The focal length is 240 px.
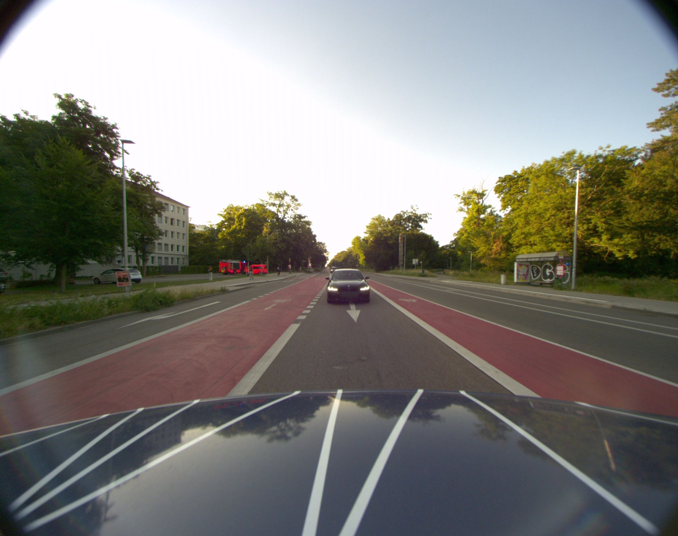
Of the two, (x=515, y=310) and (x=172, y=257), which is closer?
(x=515, y=310)

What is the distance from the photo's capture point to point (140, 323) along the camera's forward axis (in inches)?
309

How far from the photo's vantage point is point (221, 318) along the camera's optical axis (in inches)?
323

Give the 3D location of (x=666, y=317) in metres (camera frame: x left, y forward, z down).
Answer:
(-11.83, 8.65, 1.70)

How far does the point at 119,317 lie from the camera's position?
8.28 m

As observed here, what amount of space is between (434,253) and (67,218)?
234 feet

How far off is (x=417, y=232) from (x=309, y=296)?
63855mm

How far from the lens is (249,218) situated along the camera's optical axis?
64.9 m

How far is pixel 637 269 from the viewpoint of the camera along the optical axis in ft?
104

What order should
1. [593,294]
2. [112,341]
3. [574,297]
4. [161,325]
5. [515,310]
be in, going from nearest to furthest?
[112,341]
[161,325]
[515,310]
[574,297]
[593,294]

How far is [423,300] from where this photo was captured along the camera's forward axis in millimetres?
11713

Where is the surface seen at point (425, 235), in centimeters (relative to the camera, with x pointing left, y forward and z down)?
(-2530, 7087, -1054)

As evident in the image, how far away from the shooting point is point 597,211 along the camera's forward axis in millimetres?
28327

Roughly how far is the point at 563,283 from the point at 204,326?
79.9 ft

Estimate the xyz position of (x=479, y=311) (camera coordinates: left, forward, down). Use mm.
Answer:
(-5401, 9270, 1573)

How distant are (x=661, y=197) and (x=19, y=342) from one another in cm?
5319

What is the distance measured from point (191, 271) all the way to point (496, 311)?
57365 millimetres

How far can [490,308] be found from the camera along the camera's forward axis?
9844 mm

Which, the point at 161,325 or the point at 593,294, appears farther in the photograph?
the point at 593,294

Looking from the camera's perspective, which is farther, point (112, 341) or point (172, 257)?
point (172, 257)

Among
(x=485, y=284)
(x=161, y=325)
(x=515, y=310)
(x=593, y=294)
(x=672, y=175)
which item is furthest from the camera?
(x=672, y=175)

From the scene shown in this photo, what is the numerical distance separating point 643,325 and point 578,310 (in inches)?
111

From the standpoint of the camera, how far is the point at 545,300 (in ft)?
44.7
